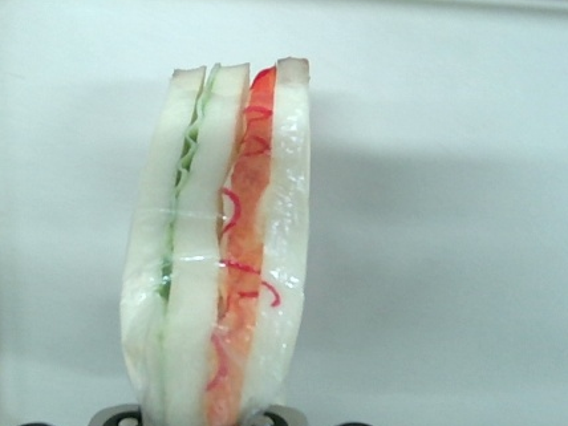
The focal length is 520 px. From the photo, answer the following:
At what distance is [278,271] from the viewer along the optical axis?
0.134 m

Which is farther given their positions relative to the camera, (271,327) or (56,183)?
(56,183)

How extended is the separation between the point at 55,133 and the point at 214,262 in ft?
0.490

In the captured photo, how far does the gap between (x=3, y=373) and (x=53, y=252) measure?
79 mm

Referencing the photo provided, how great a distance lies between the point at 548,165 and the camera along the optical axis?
10.17 inches

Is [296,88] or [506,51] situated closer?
[296,88]

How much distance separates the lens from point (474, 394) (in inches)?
11.50

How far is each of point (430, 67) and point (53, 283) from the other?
0.701 feet

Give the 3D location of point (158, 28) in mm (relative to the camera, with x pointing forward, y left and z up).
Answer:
(229, 57, 83)

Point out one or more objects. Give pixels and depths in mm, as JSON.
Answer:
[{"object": "sandwich", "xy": [218, 278], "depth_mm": 129}, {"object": "tray", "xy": [485, 224], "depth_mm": 264}]

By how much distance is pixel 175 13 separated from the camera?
0.228 m

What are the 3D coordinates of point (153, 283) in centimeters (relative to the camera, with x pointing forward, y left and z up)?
(12.7, 3.3, -1.8)

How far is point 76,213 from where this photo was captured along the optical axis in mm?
249

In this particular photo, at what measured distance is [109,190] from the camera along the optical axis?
24.7 centimetres

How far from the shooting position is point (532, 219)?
26.6 centimetres

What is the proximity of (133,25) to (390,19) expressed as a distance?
0.380 feet

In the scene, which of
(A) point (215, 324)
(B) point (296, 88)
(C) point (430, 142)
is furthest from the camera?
(C) point (430, 142)

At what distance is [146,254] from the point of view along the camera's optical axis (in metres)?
0.132
